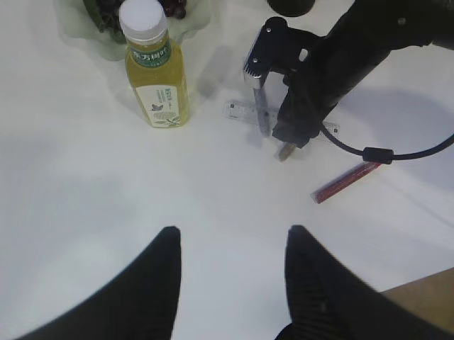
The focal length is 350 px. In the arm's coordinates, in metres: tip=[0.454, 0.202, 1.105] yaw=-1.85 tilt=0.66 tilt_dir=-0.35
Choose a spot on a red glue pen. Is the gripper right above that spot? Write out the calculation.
Red glue pen: pixel (346, 181)
Spot straight below the gripper: (214, 257)
Error right in the picture ≈ 0.177 m
Error up in the picture ≈ 0.102 m
Picture right, in the arm's axes = (cos(yaw), sin(yaw)) = (cos(-1.85), sin(-1.85)) = (-0.276, -0.961)
Picture up, in the arm's axes = (-sin(yaw), cos(yaw)) = (0.961, -0.276)
Move = error right × picture right + error up × picture up = 0.177 × (-0.276, -0.961) + 0.102 × (0.961, -0.276) = (0.049, -0.198) m
New position = tip + move = (0.454, 0.202) + (0.049, -0.198) = (0.503, 0.004) m
Distance to move = √(0.049² + (-0.198)²) = 0.204 m
Lined up (within 0.02 m)? 0.204 ≥ 0.02, so no
